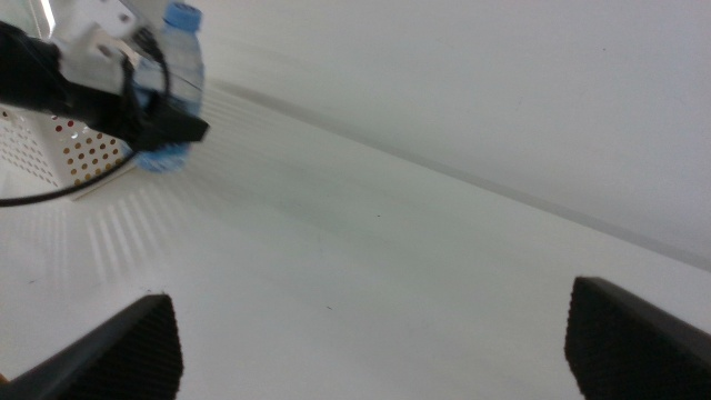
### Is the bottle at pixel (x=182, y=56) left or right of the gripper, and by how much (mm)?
Left: 159 millimetres

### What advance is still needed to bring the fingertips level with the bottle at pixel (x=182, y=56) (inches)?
14.2 inches

